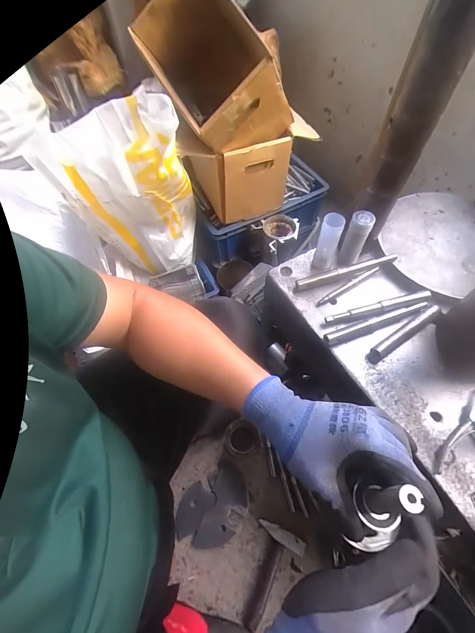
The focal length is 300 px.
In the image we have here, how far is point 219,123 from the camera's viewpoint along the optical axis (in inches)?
23.79

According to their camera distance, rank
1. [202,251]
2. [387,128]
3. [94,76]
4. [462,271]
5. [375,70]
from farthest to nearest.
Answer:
1. [94,76]
2. [375,70]
3. [202,251]
4. [462,271]
5. [387,128]

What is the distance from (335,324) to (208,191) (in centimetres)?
57.0

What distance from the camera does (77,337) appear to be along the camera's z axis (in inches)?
12.37

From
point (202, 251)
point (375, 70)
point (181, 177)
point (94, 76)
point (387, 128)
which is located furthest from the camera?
point (94, 76)

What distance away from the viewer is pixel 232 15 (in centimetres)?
64.2

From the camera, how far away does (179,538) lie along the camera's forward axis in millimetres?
707

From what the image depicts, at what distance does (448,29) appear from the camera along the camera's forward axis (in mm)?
297

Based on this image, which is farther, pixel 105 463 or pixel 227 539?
pixel 227 539

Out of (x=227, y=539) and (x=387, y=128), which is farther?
(x=227, y=539)

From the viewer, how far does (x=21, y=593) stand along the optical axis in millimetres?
218

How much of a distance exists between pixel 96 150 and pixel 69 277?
390 mm

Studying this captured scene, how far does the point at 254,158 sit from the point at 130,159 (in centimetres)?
29.1

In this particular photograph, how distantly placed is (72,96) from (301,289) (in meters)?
1.797

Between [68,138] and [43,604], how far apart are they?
2.175 ft

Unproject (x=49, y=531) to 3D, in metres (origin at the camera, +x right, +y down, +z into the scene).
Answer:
(-0.161, 0.183, 0.253)

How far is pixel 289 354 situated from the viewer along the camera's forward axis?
32.08 inches

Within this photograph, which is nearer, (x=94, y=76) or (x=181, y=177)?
(x=181, y=177)

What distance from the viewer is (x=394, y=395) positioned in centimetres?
43.3

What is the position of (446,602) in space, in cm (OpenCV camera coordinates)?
(36.5, 49.8, 51.7)

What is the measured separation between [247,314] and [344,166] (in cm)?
96.7

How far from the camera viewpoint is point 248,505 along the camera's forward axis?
733mm

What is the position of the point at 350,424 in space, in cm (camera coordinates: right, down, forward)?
(10.6, 10.1, 27.9)
